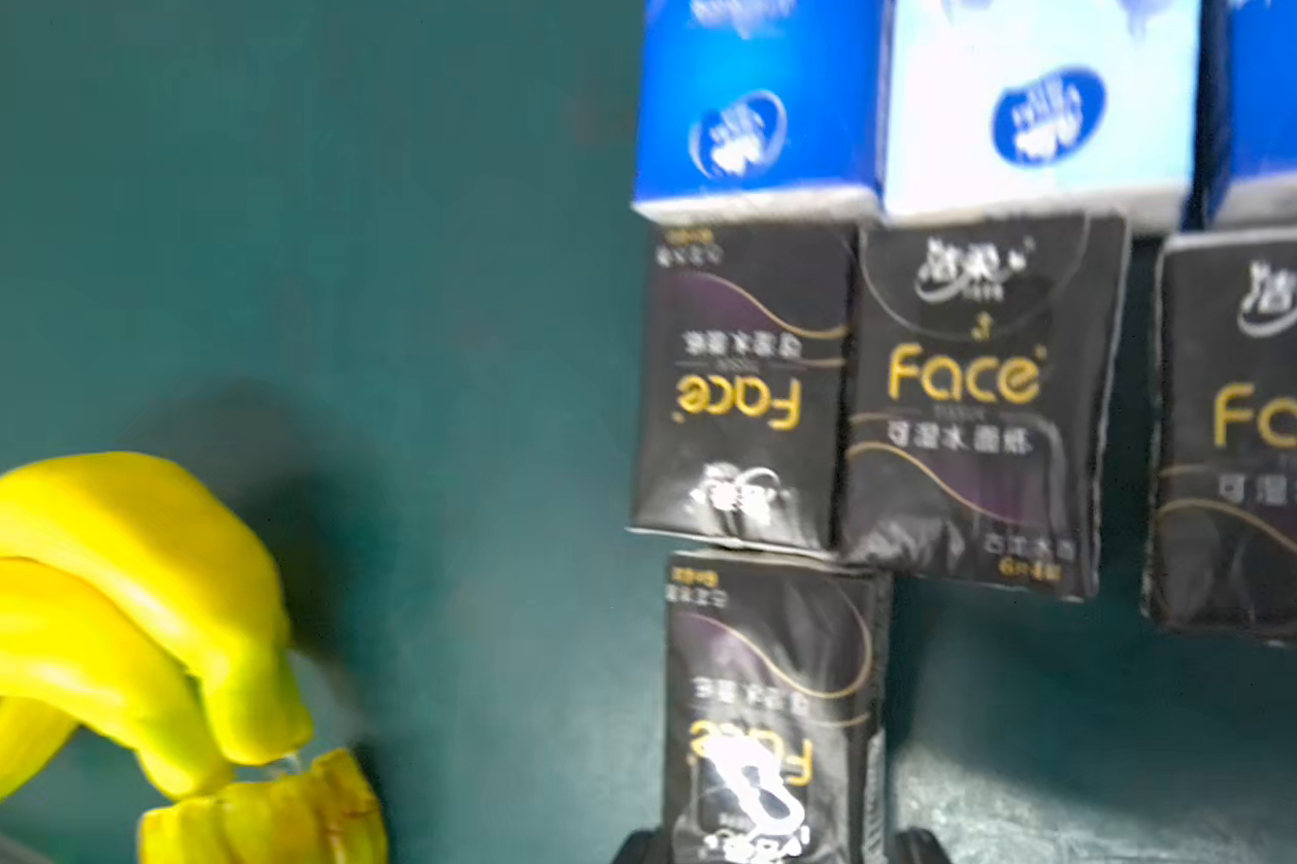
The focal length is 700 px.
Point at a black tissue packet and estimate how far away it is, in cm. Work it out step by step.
Position in the image: (772, 625)
Edge pixels: (666, 729), (883, 735)
Span in the image = √((883 − 666)² + (735 − 729)²) = 217 px
Actual span ≈ 4.4 cm
Depth = focal length × actual span ÷ span in the image = 700 × 4.4 ÷ 217 = 14.2 cm
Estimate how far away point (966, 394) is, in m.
0.124
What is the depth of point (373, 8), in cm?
20.8
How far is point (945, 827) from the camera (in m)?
0.148
